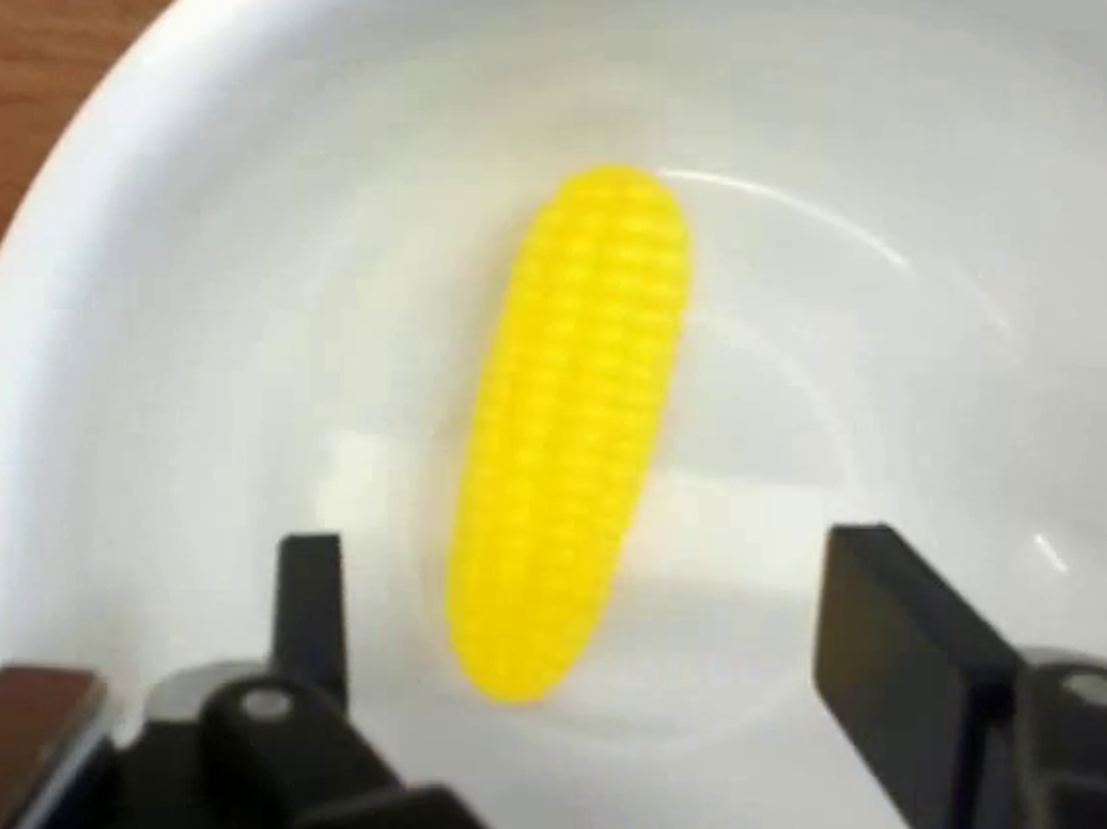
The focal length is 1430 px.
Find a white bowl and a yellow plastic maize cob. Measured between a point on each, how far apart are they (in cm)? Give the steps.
White bowl: pixel (1096, 335), depth ≈ 22.8 cm
Yellow plastic maize cob: pixel (594, 300), depth ≈ 24.4 cm
Gap in the image plane ≈ 7.8 cm
Depth gap = 24.4 - 22.8 = 1.6 cm
Total distance = √(gap in the image plane² + depth gap²) = √(7.8² + 1.6²) = 8.0 cm
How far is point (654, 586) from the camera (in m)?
0.27
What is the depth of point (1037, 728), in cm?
11.9
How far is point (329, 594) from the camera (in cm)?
14.9
